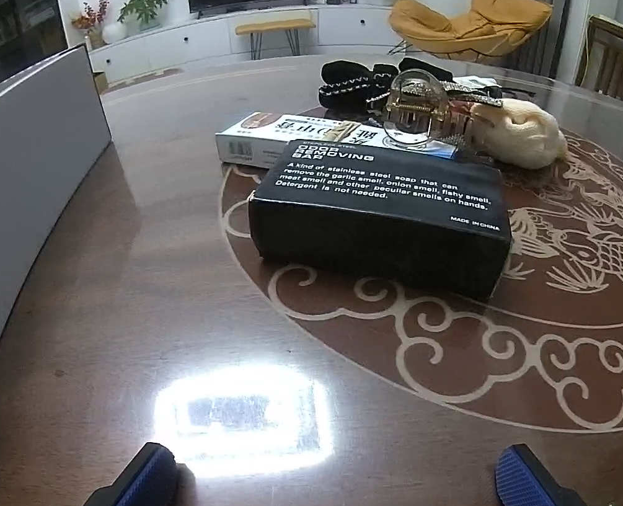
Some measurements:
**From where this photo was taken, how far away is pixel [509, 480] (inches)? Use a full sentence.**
The distance between the camera and pixel [509, 480] comes out to 3.3 in.

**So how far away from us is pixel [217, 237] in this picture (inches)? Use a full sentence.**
Relative to the camera, pixel [217, 237] sits at a depth of 7.3 in.

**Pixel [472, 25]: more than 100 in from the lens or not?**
No.

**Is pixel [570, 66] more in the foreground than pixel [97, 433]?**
No.

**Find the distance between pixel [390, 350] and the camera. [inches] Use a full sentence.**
Pixel [390, 350] is at a depth of 5.2 in.

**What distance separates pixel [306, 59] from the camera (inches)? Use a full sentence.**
Measured from the camera, pixel [306, 59] is 18.4 in away.

